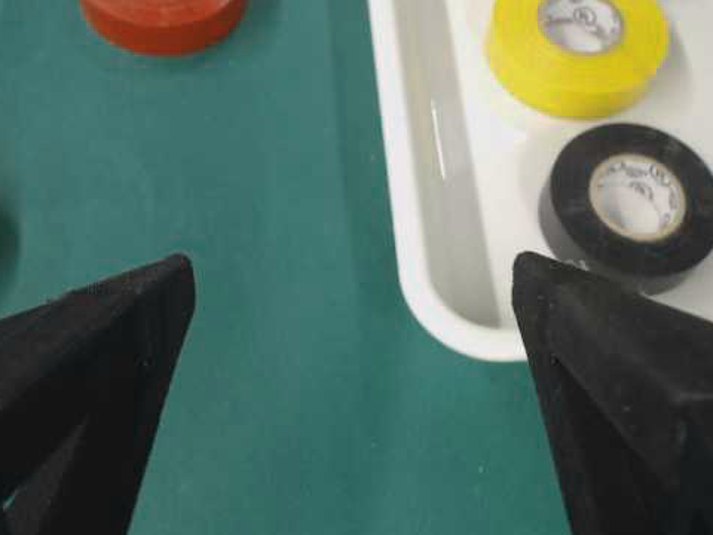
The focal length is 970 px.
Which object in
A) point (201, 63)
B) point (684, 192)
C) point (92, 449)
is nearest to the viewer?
point (92, 449)

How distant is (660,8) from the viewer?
1.325 feet

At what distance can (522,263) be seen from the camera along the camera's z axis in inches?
5.88

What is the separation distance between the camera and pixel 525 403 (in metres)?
0.339

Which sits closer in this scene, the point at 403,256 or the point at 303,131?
the point at 403,256

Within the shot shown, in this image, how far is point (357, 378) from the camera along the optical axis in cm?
33.9

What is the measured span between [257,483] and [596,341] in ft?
0.734

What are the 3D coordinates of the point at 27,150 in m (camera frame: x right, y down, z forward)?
(-0.127, -0.045, 0.371)

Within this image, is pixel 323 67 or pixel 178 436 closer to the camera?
pixel 178 436

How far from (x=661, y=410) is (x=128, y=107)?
0.323 m

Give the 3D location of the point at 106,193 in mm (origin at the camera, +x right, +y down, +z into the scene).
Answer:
(-95, -28, 365)

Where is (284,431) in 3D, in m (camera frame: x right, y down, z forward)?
(-0.024, 0.056, 0.328)

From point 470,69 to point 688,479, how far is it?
0.333 m

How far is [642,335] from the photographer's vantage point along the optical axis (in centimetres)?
11.0

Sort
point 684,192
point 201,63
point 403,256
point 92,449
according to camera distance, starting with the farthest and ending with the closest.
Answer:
point 201,63, point 684,192, point 403,256, point 92,449

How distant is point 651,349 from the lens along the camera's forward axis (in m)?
0.105

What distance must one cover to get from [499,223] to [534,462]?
9.4 cm

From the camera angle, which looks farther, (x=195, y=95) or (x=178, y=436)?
(x=195, y=95)

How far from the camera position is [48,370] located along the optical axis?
10.1 centimetres

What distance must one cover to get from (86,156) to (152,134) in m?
0.026

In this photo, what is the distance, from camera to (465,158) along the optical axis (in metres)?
0.384

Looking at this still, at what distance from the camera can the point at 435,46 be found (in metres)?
0.409

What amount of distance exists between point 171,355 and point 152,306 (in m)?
0.015
